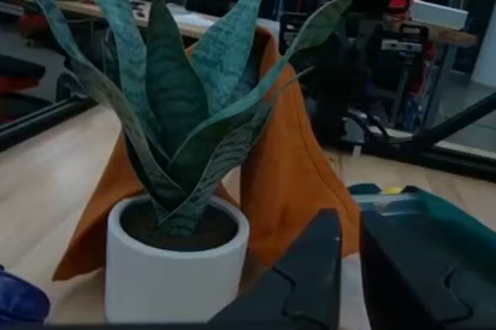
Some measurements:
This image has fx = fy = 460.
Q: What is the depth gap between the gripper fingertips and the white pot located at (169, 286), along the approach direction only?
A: Around 148 mm forward.
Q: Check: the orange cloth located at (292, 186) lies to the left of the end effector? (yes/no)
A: Yes.
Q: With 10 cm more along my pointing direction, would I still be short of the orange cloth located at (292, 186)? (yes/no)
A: Yes.
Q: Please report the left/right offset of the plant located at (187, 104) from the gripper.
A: Probably 85 mm to the left.
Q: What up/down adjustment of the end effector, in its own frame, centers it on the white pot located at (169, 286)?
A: You'd move 122 mm down.
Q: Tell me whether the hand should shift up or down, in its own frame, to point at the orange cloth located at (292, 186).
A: Move the gripper down.
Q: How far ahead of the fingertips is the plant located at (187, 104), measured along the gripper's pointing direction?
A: Around 178 mm forward.
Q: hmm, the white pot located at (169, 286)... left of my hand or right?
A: My answer: left.
